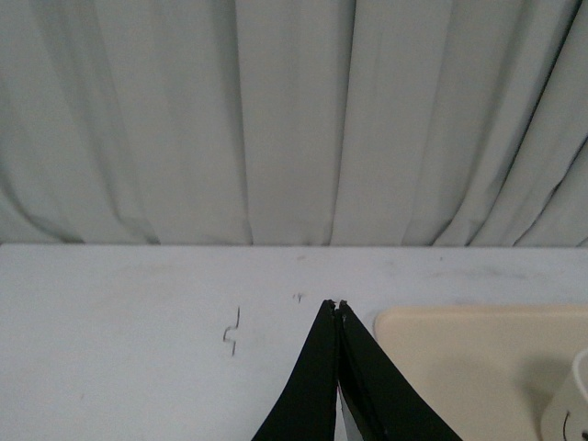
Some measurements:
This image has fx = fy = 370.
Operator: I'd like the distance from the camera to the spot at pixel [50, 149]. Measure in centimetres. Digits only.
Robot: 44.9
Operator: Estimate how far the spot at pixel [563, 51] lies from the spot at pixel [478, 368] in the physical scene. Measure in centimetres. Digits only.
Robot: 34.9
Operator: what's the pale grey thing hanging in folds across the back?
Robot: It's a curtain.
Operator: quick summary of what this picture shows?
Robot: A dark pointed gripper over a white tabletop, with a beige rounded-corner board or tray and a white cup-like object at the right, and a grey curtain behind.
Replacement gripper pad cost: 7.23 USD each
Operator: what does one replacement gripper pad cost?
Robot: 7.23 USD
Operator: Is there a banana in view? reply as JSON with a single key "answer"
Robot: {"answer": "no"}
